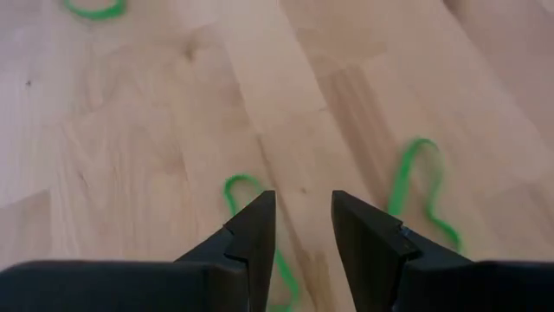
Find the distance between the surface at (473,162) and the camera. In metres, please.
0.143 metres.
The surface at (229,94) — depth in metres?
0.179 metres.
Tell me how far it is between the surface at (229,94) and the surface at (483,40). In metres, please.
0.155 metres.
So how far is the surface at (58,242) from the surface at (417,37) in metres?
0.251 metres.
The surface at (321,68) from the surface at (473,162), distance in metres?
0.099 metres.
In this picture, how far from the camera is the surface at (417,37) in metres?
0.170 metres.
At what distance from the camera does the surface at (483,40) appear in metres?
0.162 metres.
